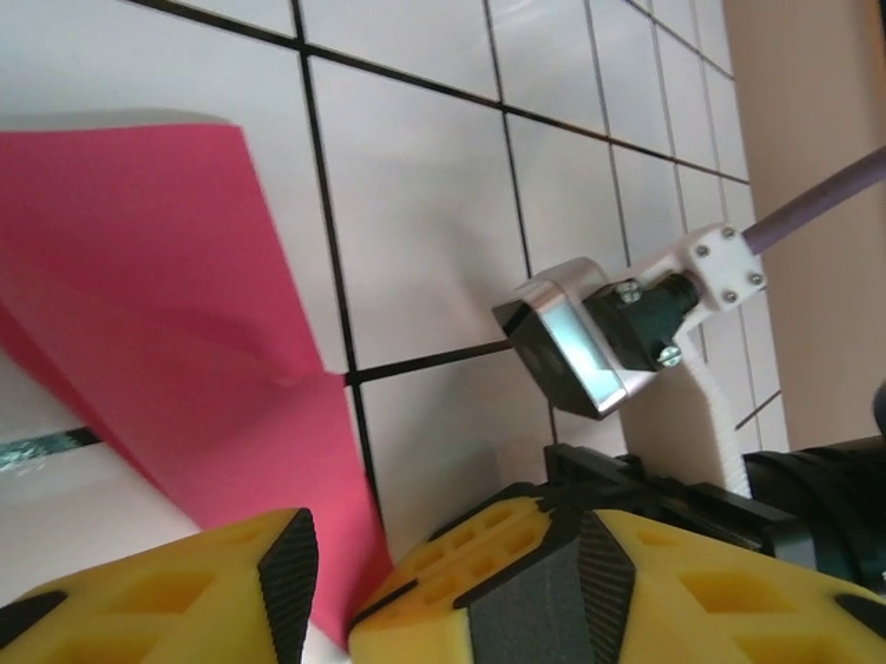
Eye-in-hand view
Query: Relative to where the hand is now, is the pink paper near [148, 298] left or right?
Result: left
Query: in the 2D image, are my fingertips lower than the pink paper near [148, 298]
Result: yes
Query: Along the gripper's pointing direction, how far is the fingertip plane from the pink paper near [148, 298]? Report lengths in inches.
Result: 1.8
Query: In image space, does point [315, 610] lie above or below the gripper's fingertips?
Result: below
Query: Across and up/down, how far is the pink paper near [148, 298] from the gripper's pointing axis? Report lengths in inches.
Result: 2.7 left, 1.0 up
